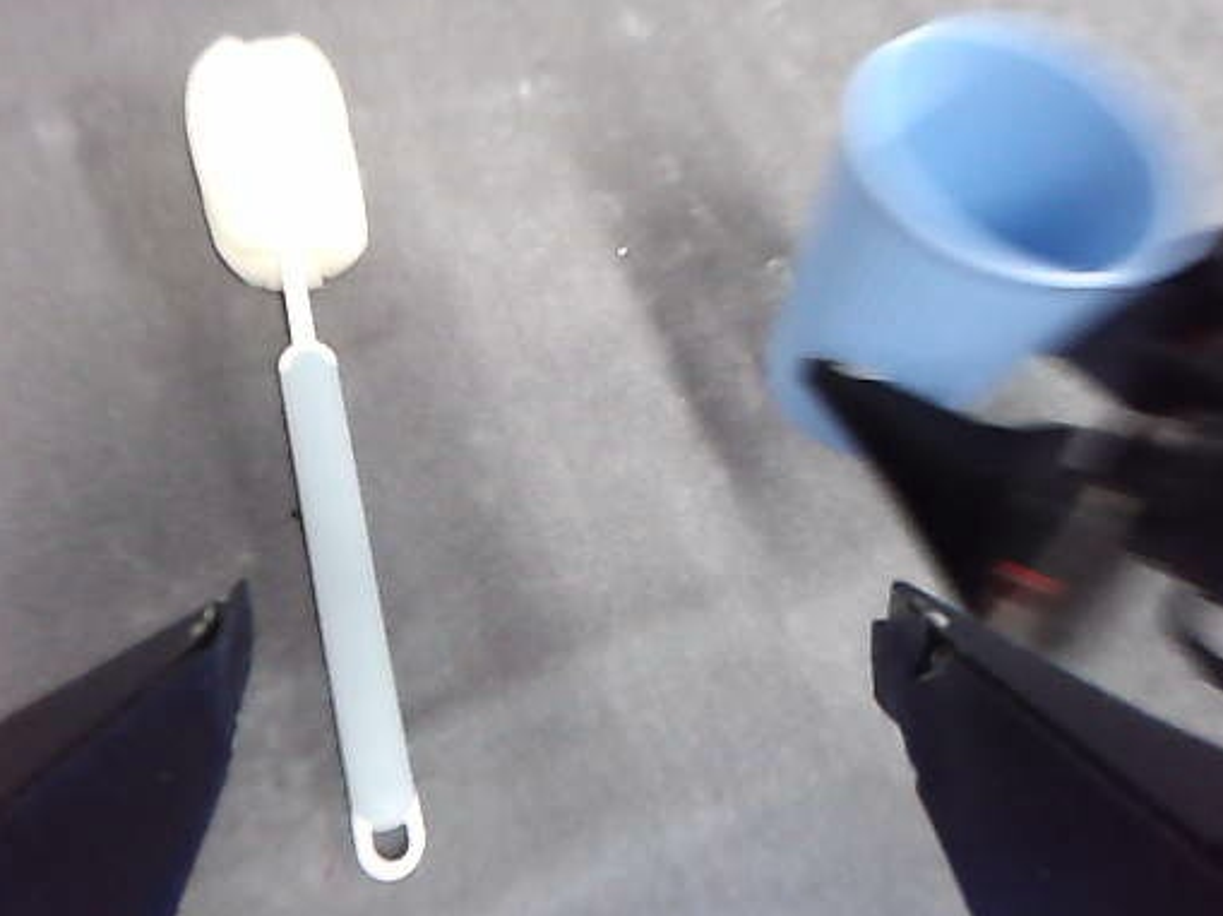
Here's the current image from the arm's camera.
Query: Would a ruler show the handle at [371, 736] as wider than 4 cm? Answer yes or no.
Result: no
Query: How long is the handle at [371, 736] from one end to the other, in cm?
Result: 16.8 cm
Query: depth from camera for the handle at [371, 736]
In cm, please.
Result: 31.9 cm
